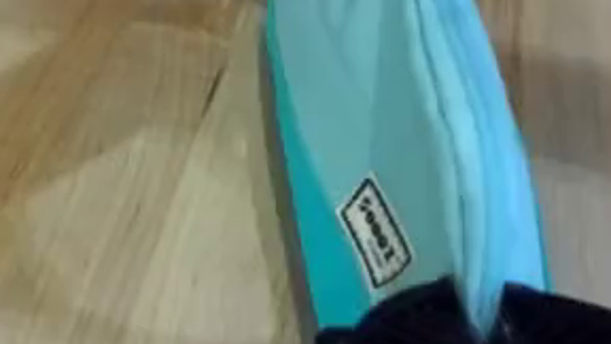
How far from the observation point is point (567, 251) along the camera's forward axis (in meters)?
0.308

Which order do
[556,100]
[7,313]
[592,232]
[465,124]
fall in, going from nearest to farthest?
1. [465,124]
2. [7,313]
3. [592,232]
4. [556,100]

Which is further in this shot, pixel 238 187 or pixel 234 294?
pixel 238 187

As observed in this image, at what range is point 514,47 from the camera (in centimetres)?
38.5

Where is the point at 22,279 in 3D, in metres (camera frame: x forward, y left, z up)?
(0.261, 0.097, -0.037)

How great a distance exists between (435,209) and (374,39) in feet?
0.200

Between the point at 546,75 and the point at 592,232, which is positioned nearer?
the point at 592,232

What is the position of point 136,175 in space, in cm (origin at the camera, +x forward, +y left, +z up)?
(29.8, 6.5, -0.1)

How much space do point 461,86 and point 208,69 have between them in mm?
153

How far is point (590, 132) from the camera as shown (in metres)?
0.354

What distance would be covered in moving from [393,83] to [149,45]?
0.493 feet

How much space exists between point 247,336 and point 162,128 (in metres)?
0.099

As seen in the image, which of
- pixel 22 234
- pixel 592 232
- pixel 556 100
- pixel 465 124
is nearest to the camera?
pixel 465 124

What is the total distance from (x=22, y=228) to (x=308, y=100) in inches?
4.39

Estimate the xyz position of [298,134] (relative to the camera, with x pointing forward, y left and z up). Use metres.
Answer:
(0.270, 0.003, 0.013)

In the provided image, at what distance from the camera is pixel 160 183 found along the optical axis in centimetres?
29.6

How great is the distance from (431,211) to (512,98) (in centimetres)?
16.7

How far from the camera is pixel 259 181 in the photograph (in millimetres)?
305

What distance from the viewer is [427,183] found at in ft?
0.702

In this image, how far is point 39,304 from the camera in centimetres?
25.6

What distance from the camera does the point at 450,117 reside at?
0.213 meters

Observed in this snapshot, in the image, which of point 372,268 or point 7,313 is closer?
point 372,268

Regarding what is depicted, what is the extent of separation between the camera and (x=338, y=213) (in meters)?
0.239
